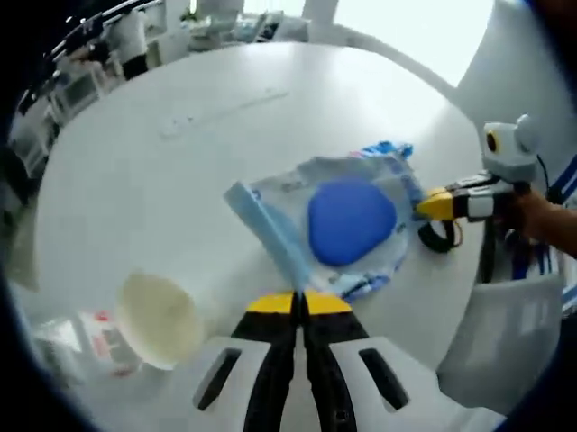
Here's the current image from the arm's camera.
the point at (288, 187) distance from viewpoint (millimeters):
155
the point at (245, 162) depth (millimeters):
263
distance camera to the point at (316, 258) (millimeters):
144
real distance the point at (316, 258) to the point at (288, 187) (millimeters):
61
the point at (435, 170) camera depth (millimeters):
357
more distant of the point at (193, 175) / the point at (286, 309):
point at (193, 175)
